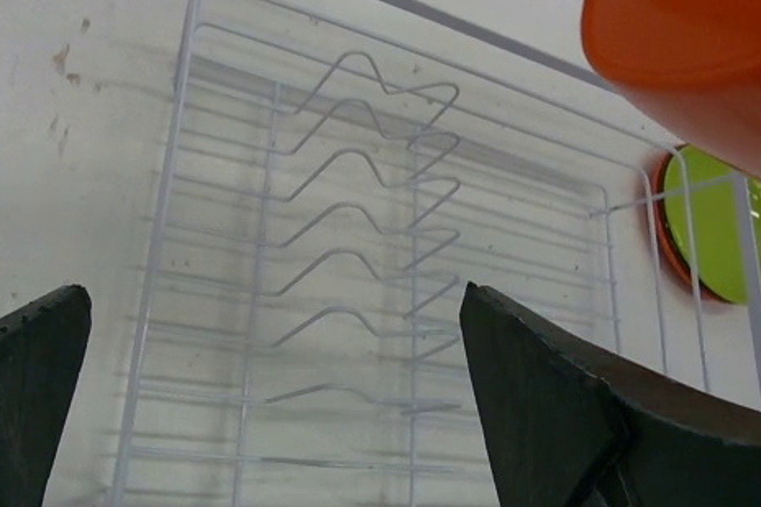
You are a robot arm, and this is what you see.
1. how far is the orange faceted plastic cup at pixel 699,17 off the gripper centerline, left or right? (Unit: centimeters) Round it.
11 centimeters right.
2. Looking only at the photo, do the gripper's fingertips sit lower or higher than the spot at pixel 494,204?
Lower.
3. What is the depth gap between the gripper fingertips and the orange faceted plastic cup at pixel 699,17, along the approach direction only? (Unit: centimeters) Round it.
6 centimeters.
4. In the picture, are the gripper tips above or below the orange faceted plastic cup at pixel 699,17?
Below.
